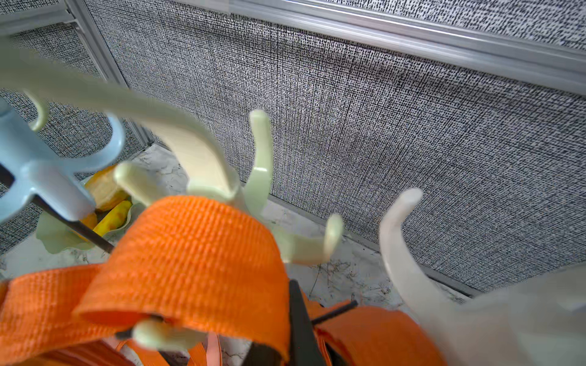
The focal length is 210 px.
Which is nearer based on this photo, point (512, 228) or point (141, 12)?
point (512, 228)

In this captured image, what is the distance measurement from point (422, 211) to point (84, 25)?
3.123 feet

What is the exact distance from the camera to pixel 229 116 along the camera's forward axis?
1.822 ft

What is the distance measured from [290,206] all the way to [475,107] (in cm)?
47.4

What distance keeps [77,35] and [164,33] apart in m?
0.295

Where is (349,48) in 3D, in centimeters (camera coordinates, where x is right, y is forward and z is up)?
(10.0, 32.0, 18.9)

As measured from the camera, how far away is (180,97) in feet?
1.932

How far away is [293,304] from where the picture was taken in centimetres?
7.6

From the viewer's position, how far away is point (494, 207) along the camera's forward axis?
386mm

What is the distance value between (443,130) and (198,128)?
398 mm

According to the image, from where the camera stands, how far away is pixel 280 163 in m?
0.579

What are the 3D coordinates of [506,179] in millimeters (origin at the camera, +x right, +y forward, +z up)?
(372, 344, -2)

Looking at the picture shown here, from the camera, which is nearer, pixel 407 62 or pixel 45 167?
pixel 45 167

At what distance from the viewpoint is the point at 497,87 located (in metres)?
0.273

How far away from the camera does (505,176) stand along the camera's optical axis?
1.123 feet

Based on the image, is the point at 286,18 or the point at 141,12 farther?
the point at 141,12

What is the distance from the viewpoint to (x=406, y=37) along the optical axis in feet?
0.839

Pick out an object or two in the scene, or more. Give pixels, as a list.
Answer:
- strap (190,254)
- pale green hook (196,151)
